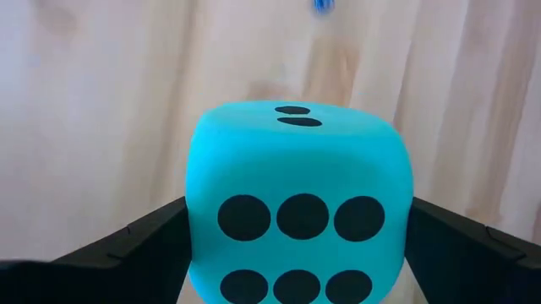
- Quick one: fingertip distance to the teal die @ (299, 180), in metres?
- 0.029 m.
